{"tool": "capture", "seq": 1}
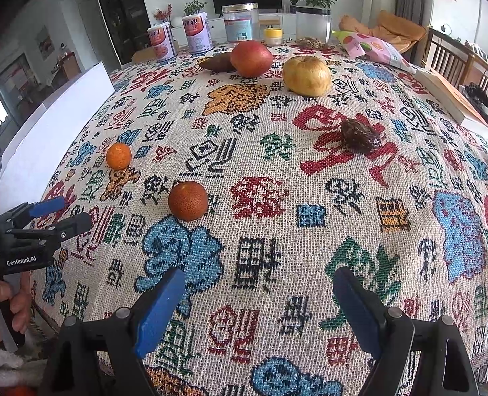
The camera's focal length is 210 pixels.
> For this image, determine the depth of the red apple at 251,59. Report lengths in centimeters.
26.5 cm.
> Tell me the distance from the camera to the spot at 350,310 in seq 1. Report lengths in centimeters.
7.7 cm.
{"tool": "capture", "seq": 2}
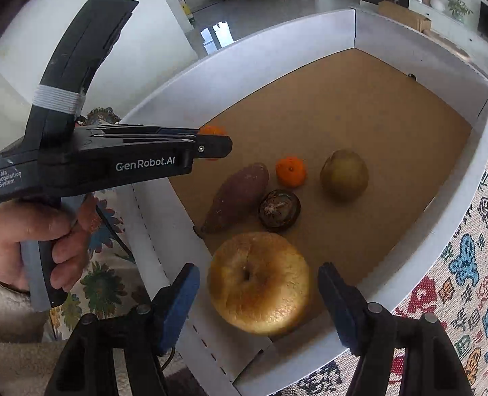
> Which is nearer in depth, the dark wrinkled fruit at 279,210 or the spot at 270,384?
The spot at 270,384.
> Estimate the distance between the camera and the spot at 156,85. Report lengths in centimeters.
163.0 cm.
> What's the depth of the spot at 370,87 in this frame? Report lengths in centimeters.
25.4 cm.
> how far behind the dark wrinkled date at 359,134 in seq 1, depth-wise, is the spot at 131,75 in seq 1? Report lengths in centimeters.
30.0 cm.
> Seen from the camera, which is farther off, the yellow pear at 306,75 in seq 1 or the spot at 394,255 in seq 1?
The yellow pear at 306,75 in seq 1.
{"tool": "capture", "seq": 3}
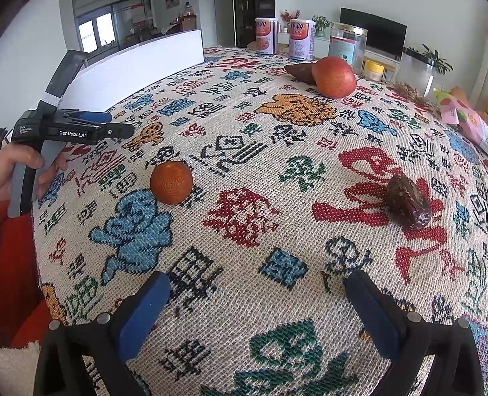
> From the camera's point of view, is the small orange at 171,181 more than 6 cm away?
Yes.
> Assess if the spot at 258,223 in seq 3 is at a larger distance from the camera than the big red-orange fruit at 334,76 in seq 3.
No.
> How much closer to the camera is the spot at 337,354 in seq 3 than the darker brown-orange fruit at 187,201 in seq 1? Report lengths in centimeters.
7.4 cm.
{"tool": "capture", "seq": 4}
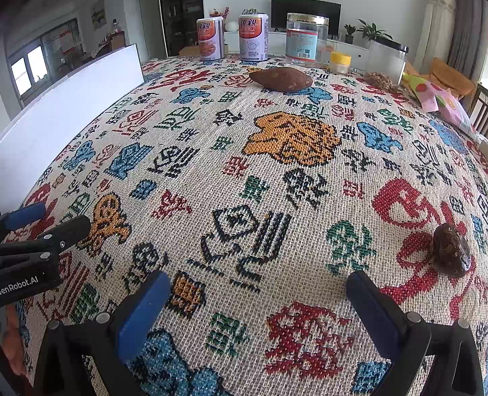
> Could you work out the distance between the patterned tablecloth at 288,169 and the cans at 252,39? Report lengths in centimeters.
37.8 cm.
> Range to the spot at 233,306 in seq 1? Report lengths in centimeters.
12.6 cm.
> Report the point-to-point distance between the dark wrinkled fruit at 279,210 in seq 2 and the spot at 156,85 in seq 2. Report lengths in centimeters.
200.0 cm.
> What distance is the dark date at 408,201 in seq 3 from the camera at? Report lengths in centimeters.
10.7 cm.
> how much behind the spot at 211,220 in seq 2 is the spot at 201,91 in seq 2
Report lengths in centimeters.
4.8 cm.
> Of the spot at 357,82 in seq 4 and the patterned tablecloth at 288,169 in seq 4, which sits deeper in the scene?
The spot at 357,82 in seq 4.
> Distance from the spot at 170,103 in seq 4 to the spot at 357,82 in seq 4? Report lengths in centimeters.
34.9 cm.
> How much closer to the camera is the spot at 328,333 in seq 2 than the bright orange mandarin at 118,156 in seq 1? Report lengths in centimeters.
12.3 cm.
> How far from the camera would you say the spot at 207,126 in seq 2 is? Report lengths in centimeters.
30.4 cm.
